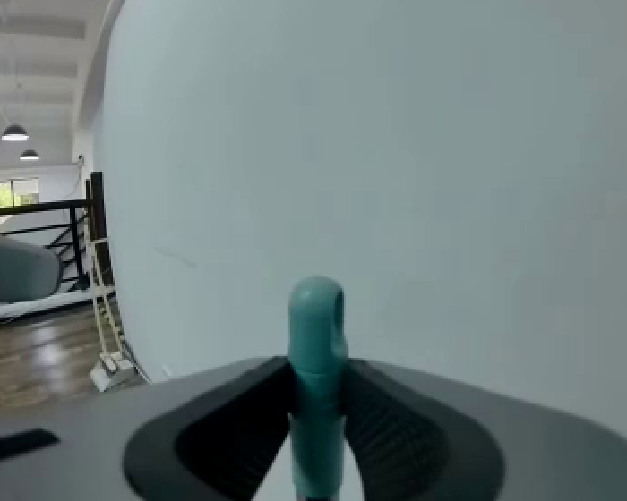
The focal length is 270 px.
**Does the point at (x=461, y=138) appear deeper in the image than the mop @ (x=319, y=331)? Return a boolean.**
True

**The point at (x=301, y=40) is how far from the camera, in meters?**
0.256 m

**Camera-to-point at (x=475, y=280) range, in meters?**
0.194 m

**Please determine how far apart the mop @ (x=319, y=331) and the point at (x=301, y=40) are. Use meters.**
0.312 m

